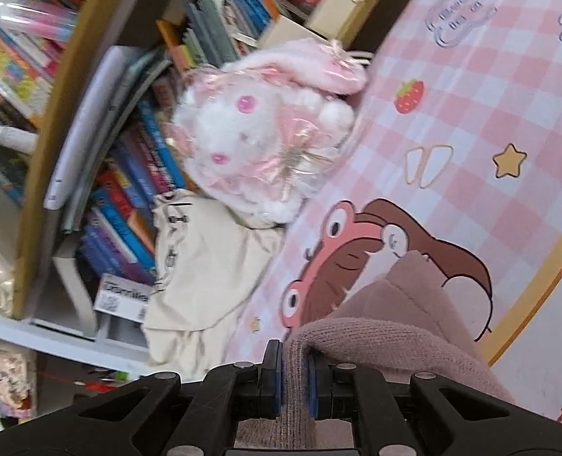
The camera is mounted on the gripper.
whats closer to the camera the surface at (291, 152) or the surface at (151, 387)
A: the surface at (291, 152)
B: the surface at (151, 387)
B
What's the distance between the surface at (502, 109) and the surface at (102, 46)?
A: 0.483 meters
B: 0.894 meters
A
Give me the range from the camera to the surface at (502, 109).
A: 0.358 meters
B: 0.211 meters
B
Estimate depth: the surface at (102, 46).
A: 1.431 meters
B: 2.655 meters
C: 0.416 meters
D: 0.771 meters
C
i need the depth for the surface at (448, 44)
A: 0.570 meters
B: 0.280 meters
B
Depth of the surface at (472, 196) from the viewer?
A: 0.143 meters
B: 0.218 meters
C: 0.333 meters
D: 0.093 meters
B
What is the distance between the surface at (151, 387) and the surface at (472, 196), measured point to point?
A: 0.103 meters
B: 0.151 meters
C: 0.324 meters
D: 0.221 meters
D
